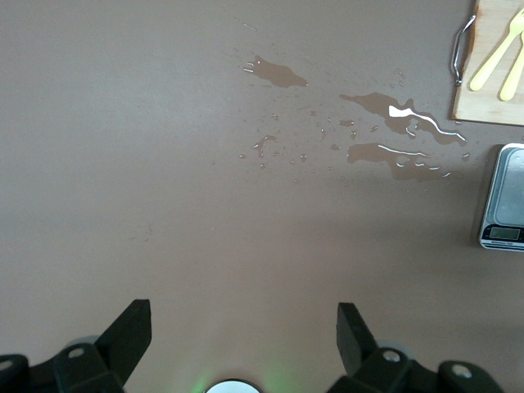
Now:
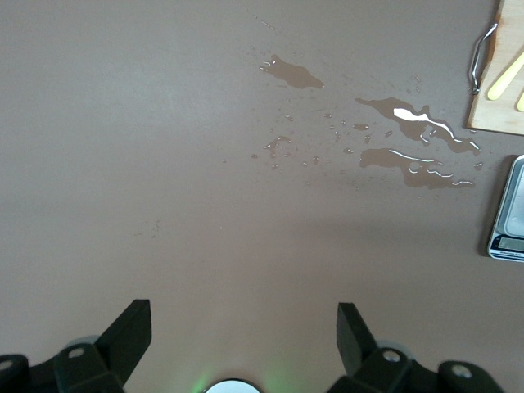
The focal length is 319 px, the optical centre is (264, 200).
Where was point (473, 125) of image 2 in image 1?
[458, 116]
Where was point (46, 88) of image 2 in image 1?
[35, 98]
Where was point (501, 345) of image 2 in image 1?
[498, 335]
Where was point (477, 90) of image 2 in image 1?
[460, 81]
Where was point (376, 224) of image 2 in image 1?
[366, 219]
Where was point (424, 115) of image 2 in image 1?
[408, 109]
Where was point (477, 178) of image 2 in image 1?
[465, 169]
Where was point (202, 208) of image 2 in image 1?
[194, 210]
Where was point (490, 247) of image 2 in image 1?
[482, 237]
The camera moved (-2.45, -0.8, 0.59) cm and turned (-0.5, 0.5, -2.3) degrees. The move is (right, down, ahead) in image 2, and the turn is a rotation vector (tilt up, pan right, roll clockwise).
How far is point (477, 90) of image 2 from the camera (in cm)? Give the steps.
Same point in image 1: (460, 81)
Lens distortion: small
Corrected for the turn = (460, 81) rotated by (0.5, -0.5, 2.3) degrees = (461, 86)
Shift in x = 461 - 477 = -16 px
Pixels from centre = 461 - 264 = 197 px
Depth = (focal length · move right - pixels from centre · move ahead) / shift = (319 · (-2.45) - 197 · 0.59) / (-16) = (-781.55 - 116.23) / (-16) = -897.78 / (-16) = 56.1 cm
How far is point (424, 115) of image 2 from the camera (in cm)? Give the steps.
Same point in image 1: (408, 109)
Lens distortion: small
Corrected for the turn = (408, 109) rotated by (0.5, -0.5, 2.3) degrees = (409, 112)
Shift in x = 409 - 424 = -15 px
Pixels from centre = 409 - 264 = 145 px
Depth = (focal length · move right - pixels from centre · move ahead) / shift = (319 · (-2.45) - 145 · 0.59) / (-15) = (-781.55 - 85.55) / (-15) = -867.1 / (-15) = 57.8 cm
